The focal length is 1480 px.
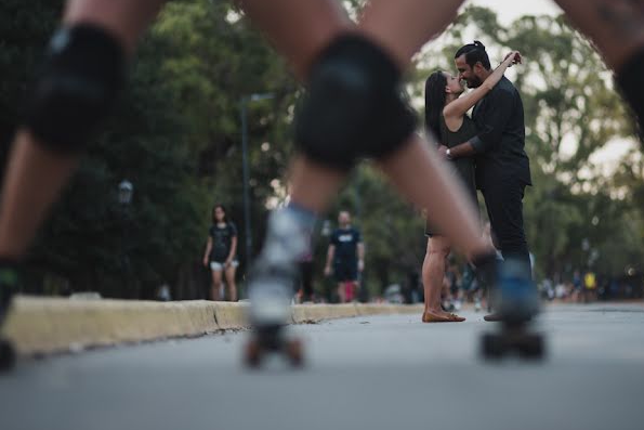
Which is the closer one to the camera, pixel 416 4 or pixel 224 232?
pixel 416 4

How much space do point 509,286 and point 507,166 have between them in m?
5.53

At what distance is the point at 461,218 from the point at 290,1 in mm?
875

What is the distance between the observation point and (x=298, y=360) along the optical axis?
3827 mm

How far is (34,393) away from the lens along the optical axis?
3317 mm

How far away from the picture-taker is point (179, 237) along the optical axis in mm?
44011

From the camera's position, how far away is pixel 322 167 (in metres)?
3.90

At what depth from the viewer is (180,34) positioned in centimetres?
4775

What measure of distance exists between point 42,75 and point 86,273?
1456 inches

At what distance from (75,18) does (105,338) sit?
1.69 metres

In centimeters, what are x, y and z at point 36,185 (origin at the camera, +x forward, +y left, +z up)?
(392, 75, 8)

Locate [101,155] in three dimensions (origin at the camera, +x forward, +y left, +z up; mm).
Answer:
(40320, 5989, 1617)

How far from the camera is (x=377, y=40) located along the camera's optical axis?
4.00 meters

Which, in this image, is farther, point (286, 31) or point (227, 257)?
point (227, 257)

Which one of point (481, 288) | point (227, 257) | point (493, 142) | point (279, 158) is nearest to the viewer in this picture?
point (493, 142)

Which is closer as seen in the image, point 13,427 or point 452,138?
point 13,427

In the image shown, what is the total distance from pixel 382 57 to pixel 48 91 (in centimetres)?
88

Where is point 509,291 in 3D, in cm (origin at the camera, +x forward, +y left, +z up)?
(408, -52, -21)

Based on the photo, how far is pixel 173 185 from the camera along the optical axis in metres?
42.2

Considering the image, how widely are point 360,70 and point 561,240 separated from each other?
232 ft

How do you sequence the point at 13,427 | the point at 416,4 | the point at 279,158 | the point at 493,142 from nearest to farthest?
the point at 13,427 → the point at 416,4 → the point at 493,142 → the point at 279,158

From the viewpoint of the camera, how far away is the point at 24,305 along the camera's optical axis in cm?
433

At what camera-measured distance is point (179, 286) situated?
54.6 m
